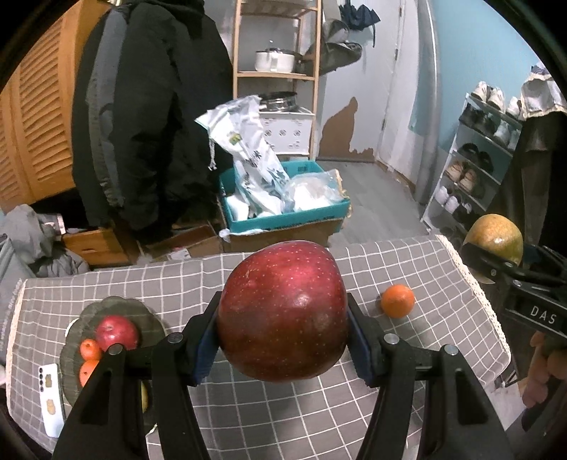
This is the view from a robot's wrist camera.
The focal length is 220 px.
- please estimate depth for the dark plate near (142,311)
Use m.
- 0.280 metres
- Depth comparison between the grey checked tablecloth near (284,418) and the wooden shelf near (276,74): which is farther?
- the wooden shelf
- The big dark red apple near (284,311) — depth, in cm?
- 7.2 centimetres
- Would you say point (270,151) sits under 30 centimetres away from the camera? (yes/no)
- no
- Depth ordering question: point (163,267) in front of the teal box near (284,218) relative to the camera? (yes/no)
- yes
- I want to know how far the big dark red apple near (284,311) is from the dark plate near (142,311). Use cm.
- 31.8 centimetres
